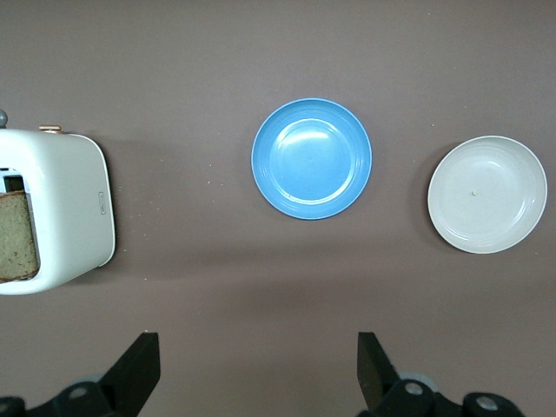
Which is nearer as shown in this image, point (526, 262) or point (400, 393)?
point (400, 393)

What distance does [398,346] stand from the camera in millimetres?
618

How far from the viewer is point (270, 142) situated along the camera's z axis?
56.3cm

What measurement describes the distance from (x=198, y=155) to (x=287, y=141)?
15.5 centimetres

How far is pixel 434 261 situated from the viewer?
1.947 feet

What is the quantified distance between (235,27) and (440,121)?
0.375 meters

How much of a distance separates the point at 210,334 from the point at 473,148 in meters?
0.565

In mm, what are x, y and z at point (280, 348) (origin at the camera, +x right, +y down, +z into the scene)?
(-1, 254, 625)

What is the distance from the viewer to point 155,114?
1.877 ft

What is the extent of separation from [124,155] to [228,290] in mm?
301

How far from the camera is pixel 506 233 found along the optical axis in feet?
1.864

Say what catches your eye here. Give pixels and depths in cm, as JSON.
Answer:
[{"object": "white toaster", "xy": [69, 201], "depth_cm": 47.1}, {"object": "blue plate", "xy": [313, 159], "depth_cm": 56.9}, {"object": "beige plate", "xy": [488, 194], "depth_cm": 56.6}]

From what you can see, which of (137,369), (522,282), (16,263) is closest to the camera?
(137,369)

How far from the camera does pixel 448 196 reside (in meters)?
0.570

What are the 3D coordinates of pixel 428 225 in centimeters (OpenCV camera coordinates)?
(25.8, 2.3, 58.5)

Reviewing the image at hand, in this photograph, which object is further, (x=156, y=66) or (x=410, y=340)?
(x=410, y=340)

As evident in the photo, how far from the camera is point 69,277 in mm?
489

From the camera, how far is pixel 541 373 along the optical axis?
61.8cm
